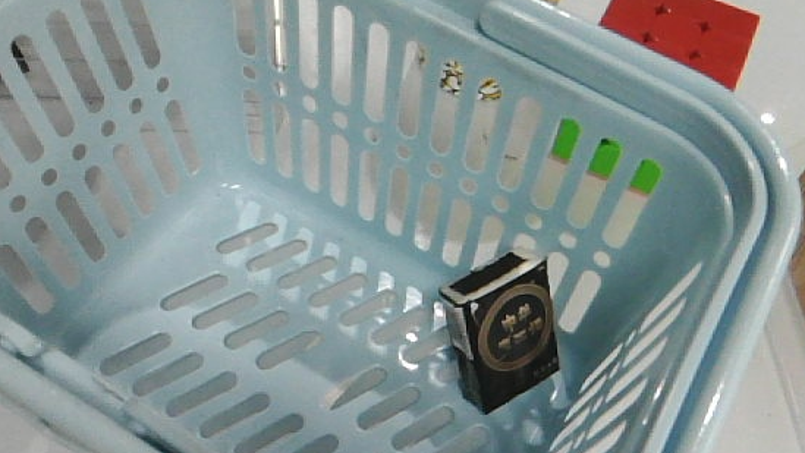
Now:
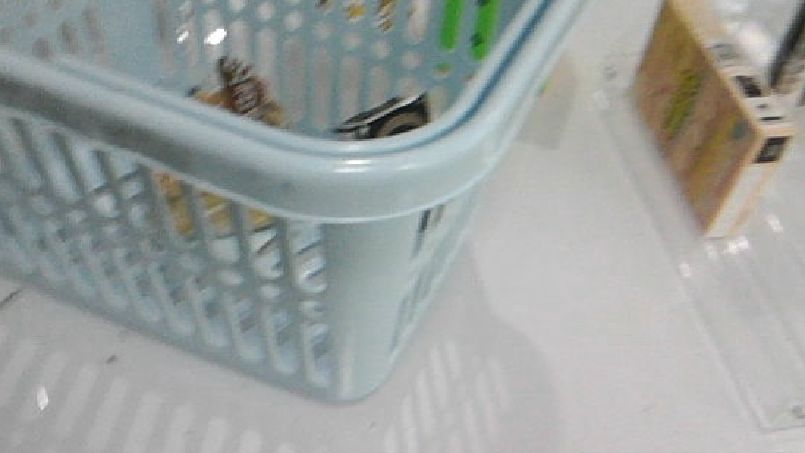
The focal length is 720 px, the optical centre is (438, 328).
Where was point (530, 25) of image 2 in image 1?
[712, 367]
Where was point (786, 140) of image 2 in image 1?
out of view
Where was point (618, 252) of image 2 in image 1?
[738, 438]
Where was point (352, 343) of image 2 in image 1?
out of view
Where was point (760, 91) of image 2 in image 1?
out of view
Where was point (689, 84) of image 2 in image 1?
out of view
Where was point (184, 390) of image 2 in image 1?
out of view
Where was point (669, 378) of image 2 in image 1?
out of view
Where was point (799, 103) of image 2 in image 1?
out of view
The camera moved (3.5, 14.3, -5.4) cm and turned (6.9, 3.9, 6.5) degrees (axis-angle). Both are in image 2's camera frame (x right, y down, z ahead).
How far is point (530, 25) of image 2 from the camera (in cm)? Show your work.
Same point in image 1: (712, 367)
Lens distortion: small
Corrected for the turn = (712, 367) rotated by (-6.9, -3.9, -6.5) degrees = (667, 424)
Shift in y = 424 − 25 = 399 px
Pixels from centre = 424 − 328 = 96 px
Depth = (focal length × move down − pixels from centre × move ahead) ÷ shift = (720 × 14.3 − 96 × (-5.4)) ÷ 399 = (10296 − (-518.4)) ÷ 399 = 10814.4 ÷ 399 = 27.1 cm
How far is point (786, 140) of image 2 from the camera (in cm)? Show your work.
Same point in image 1: out of view, so can't triangulate
Depth ≈ 41.4 cm
